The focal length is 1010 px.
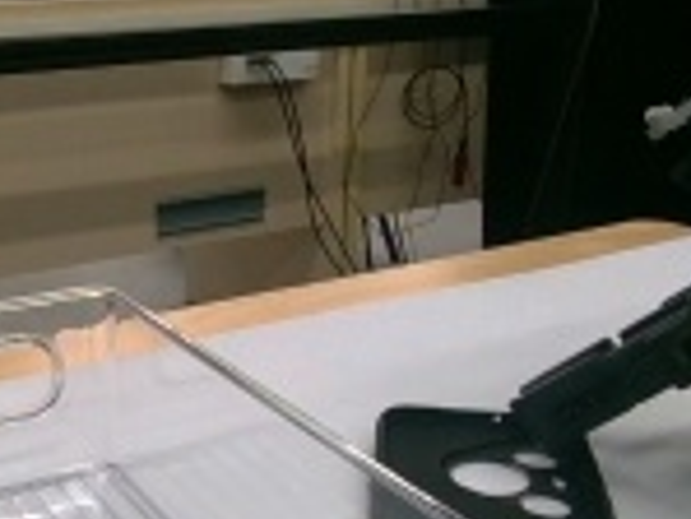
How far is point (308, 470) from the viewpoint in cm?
26.3

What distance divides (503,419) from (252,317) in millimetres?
223

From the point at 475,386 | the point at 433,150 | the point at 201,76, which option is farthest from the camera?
the point at 433,150

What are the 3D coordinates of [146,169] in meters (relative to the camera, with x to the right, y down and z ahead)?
(-0.333, -0.151, 1.650)

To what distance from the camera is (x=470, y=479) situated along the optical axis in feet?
1.288

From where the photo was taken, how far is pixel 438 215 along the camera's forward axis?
2.096 metres

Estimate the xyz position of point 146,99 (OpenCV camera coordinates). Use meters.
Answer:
(-0.325, -0.259, 1.614)

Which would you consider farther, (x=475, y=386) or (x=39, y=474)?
(x=475, y=386)

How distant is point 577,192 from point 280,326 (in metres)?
1.242

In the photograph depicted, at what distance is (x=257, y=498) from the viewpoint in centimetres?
29.0

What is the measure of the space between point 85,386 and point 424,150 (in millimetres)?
1667

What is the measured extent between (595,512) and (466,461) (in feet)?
0.178

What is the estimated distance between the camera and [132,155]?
1628mm

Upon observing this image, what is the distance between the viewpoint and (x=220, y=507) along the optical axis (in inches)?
12.22

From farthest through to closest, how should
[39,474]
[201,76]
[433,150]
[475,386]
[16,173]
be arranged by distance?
[433,150] > [201,76] > [16,173] > [475,386] > [39,474]

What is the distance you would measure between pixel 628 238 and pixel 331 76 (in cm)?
108.6

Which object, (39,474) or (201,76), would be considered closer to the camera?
(39,474)

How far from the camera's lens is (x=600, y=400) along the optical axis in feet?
1.280

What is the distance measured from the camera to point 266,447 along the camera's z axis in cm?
27.9

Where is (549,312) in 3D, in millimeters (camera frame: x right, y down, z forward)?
(105, 30, 578)

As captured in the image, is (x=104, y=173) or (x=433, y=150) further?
(x=433, y=150)

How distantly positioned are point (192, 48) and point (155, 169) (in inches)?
16.29

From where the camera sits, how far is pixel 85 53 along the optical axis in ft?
3.918
